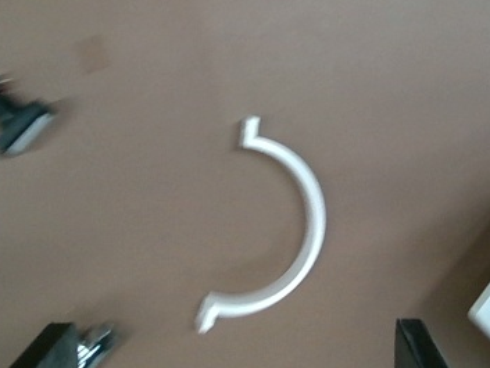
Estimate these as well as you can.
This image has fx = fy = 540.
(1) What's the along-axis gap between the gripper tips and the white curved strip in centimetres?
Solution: 31.3 cm
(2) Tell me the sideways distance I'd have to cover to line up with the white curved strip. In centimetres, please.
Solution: left by 4.0 cm
